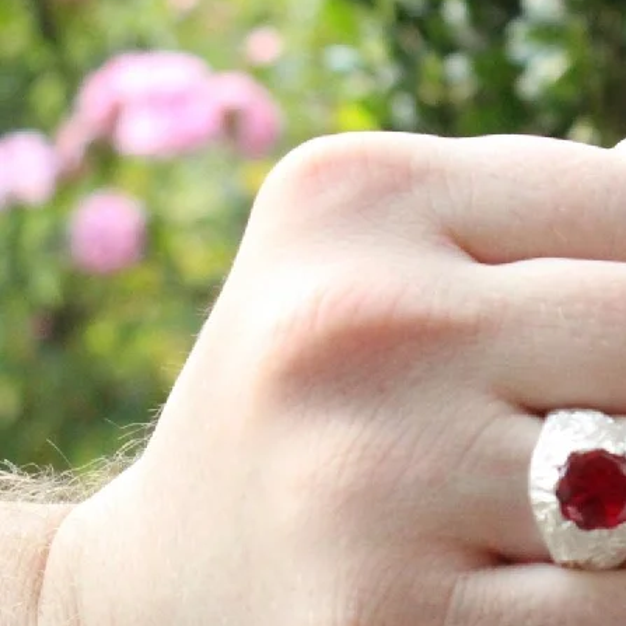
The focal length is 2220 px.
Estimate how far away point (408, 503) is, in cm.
29.4
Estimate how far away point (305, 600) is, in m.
0.299
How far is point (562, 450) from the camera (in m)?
0.289
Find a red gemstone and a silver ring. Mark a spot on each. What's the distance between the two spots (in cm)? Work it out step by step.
Red gemstone: at (600, 489), depth: about 28.8 cm
Silver ring: at (590, 489), depth: about 28.7 cm
Gap in the image plane: about 0.1 cm
Depth gap = 28.8 - 28.7 = 0.1 cm
Straight-line distance = sqrt(gap in the image plane^2 + depth gap^2) = sqrt(0.1^2 + 0.1^2) = 0.1 cm
